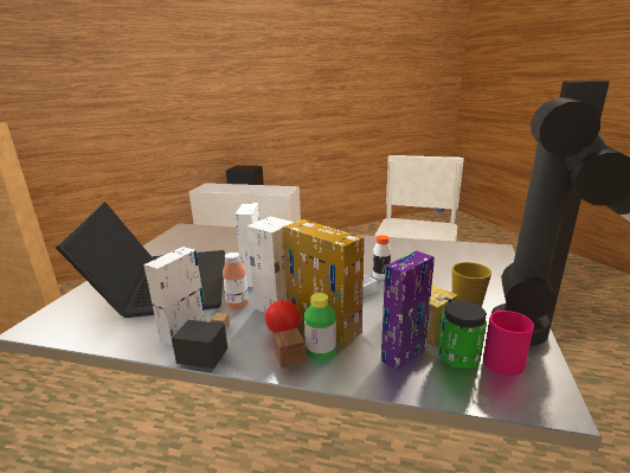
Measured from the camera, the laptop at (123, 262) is 1005 millimetres away.
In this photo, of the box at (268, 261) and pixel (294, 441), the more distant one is pixel (294, 441).
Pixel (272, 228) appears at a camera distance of 821 millimetres.
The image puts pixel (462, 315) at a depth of 683 millimetres.
